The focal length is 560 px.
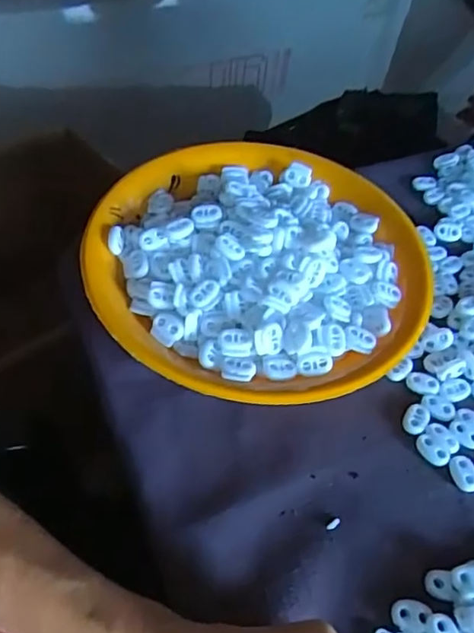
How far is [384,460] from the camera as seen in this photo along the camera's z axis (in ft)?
1.161

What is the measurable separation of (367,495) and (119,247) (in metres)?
0.236

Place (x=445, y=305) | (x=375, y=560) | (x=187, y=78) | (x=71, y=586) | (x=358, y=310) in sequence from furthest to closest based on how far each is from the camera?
(x=187, y=78), (x=445, y=305), (x=358, y=310), (x=375, y=560), (x=71, y=586)

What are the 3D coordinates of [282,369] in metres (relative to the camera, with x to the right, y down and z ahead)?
(0.028, 0.033, 0.350)

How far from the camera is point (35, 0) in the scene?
192.0 centimetres

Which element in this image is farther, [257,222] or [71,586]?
[257,222]

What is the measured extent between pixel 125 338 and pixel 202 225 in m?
0.106

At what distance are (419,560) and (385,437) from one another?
0.077 meters

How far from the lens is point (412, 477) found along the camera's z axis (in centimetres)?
34.8

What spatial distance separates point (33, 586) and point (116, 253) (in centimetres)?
22.9

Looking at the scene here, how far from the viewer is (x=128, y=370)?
37.3 centimetres

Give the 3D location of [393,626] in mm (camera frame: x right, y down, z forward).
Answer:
(82, 162, 291)

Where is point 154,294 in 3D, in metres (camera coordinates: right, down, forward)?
(-0.055, -0.015, 0.368)

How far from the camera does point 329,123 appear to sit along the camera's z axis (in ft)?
2.780

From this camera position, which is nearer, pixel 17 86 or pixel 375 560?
pixel 375 560

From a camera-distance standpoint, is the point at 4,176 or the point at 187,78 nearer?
the point at 4,176

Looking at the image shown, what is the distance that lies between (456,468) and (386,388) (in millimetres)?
68

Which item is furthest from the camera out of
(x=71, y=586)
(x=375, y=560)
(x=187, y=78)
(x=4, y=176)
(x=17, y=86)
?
(x=187, y=78)

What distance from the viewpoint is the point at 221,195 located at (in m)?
0.430

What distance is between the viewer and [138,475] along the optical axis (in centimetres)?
33.4

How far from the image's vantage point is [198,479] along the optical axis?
32.9cm

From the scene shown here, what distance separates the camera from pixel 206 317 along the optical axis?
1.195 ft

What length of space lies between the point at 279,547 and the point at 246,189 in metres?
0.260
